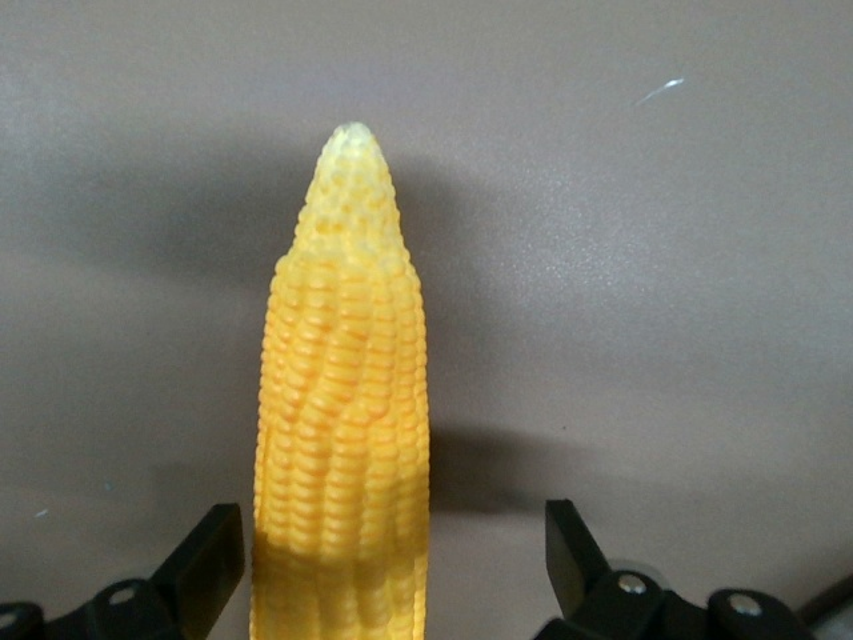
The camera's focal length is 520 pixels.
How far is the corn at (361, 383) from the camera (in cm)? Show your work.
True size ≈ 4.2 cm
Edge pixels: (261, 380), (425, 385)
Size in pixels = √((425 - 261)² + (385 - 380)²) = 164 px
Distance = focal length · true size / size in pixels = 520 · 4.2 / 164 = 13.3 cm
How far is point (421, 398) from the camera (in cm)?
13.2
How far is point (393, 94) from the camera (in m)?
0.146
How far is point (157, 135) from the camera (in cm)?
14.7
